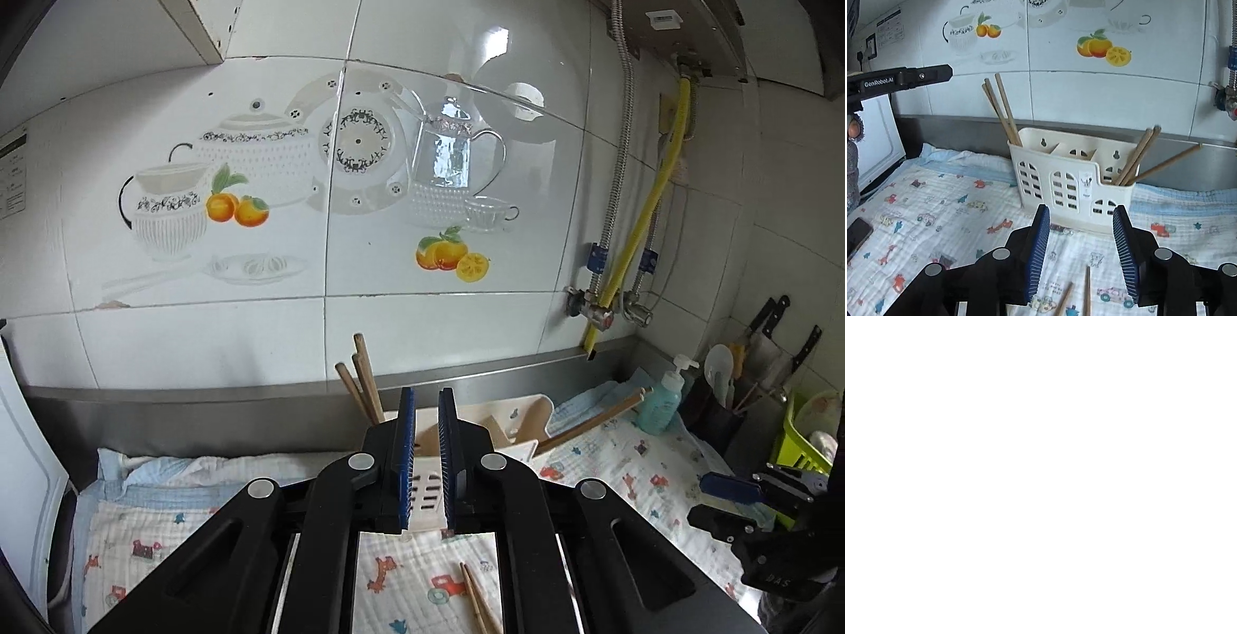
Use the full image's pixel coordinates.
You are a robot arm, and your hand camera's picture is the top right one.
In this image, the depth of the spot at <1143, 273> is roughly 3 inches.
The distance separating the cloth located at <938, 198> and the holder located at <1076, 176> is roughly 13 inches.
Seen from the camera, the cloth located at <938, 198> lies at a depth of 18 inches.
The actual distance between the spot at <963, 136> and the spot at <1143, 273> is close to 22 inches.
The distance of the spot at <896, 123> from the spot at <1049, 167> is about 25 inches.
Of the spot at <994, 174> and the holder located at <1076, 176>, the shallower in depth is the holder located at <1076, 176>.
